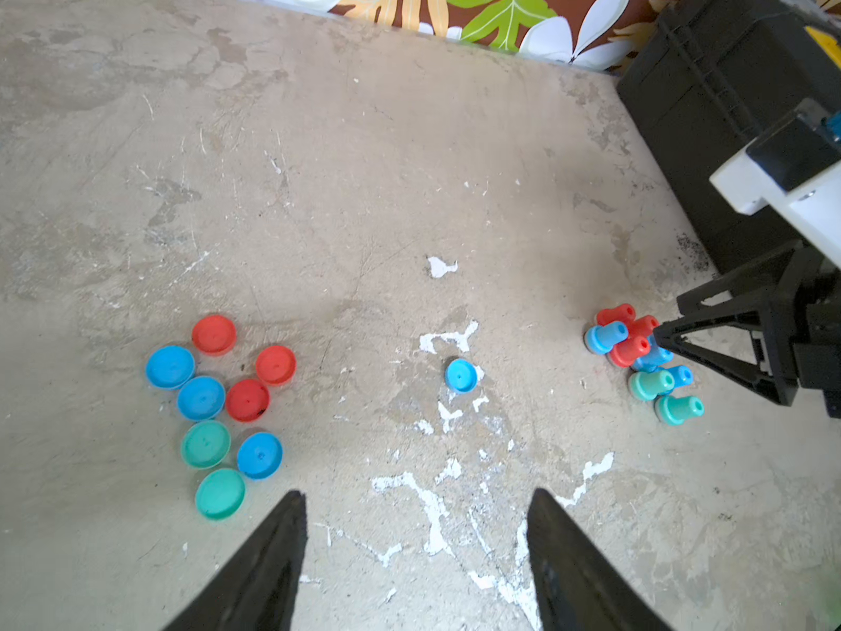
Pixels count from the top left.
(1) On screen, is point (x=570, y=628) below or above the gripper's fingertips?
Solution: In the camera image, point (x=570, y=628) is below the gripper's fingertips.
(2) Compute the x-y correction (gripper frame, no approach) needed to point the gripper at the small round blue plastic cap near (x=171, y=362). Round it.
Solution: You'd move 16 centimetres left and 4 centimetres down.
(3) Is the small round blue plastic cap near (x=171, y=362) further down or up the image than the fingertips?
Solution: In the image, the small round blue plastic cap near (x=171, y=362) appears further up.
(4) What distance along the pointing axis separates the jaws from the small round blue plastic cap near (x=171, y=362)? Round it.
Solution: 12 centimetres or so.
